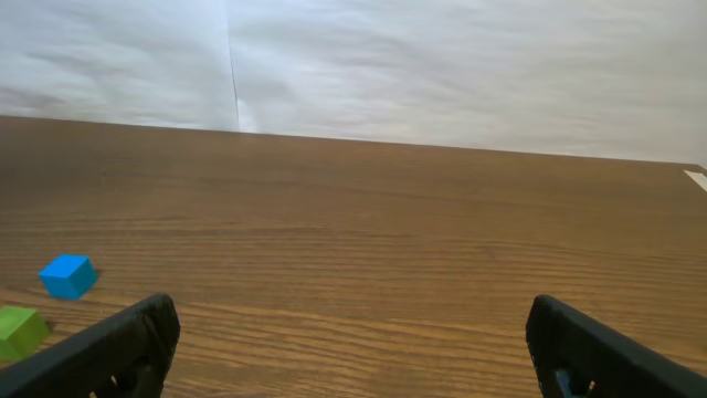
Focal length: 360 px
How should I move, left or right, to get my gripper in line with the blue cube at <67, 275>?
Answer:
left
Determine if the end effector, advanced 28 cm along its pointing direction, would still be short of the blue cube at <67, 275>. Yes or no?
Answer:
no
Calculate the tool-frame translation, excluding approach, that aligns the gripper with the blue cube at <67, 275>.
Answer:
left 24.3 cm, down 12.3 cm
